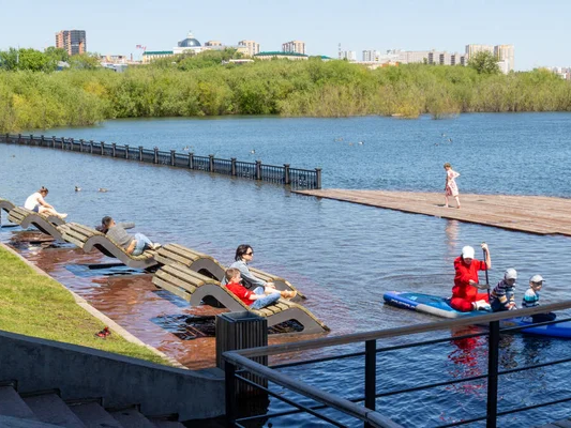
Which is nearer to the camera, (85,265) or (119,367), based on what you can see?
(119,367)

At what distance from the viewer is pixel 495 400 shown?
22.6 ft

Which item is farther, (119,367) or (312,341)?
(119,367)

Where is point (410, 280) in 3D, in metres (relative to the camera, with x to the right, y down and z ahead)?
(2.52, 1.35, 17.92)

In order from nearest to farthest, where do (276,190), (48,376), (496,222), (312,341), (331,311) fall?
(312,341), (48,376), (331,311), (496,222), (276,190)

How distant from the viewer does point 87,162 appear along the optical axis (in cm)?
5311

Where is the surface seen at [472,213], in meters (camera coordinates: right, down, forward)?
(5.86, -0.02, 27.82)

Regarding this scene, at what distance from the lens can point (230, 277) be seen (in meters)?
14.3

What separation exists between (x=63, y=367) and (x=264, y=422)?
2534 millimetres

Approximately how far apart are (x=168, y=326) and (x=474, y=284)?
497 cm

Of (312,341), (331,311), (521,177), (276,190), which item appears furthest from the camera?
(521,177)

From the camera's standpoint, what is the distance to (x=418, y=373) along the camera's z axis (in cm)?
1177

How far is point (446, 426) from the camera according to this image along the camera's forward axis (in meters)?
6.62

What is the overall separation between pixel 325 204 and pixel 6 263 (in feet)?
50.7

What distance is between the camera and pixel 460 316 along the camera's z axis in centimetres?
1440

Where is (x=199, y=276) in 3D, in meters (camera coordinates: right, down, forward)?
(-1.37, 1.00, 14.24)

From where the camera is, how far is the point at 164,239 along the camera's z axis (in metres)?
23.8

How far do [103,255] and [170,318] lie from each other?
667cm

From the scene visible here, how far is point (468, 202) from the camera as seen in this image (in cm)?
3108

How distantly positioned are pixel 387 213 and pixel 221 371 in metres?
19.5

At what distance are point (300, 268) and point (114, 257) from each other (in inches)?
156

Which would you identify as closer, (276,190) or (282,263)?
(282,263)

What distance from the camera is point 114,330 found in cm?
1322
